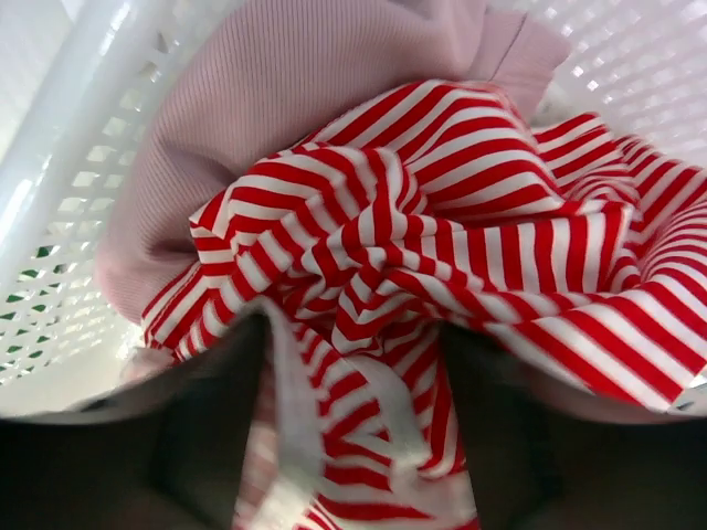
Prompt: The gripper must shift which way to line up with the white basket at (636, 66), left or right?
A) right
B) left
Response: A

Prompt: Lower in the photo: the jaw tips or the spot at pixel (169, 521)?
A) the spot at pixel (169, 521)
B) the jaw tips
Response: A

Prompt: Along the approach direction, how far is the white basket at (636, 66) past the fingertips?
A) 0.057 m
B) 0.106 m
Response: B

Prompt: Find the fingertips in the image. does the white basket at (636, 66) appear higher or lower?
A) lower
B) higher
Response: B

